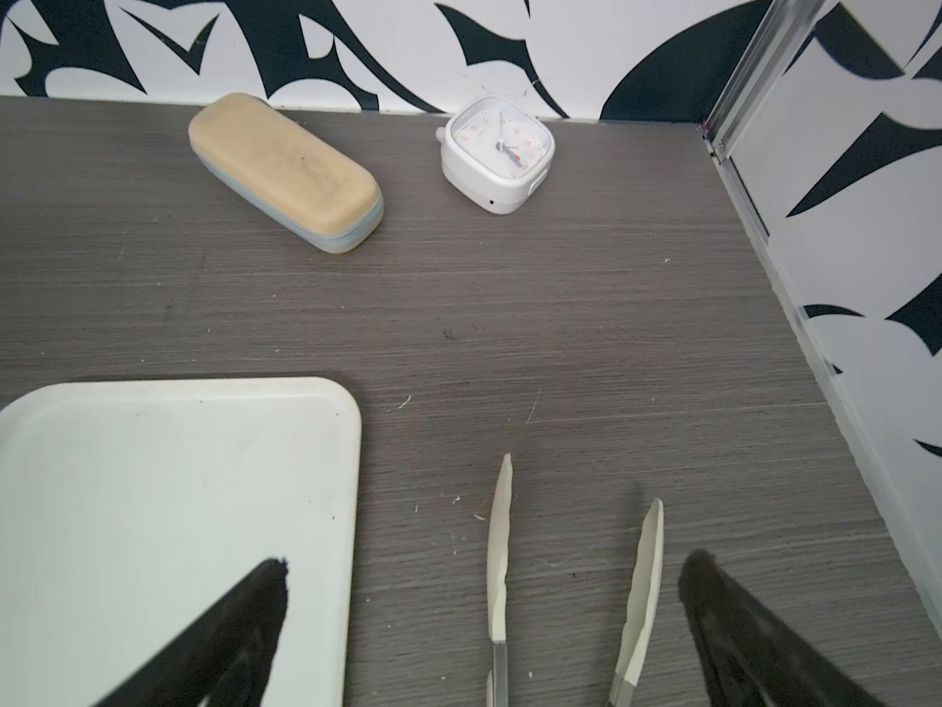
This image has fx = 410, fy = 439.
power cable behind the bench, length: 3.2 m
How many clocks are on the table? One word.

One

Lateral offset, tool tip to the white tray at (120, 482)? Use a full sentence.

Lining my fingers up with the white tray at (120, 482) takes a sideways move of 21.9 cm to the left.

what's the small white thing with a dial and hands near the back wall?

It's a small white analog clock.

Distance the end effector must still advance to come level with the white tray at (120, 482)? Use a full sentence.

To be level with the white tray at (120, 482), the gripper must still advance 12.6 cm.

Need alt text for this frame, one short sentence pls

A wrist-camera view of a dark wood-grain tabletop with a white tray, a small white clock and a tan and light blue rounded object, with gripper parts at the bottom edge.

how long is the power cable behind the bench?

The power cable is 3.2 m long.

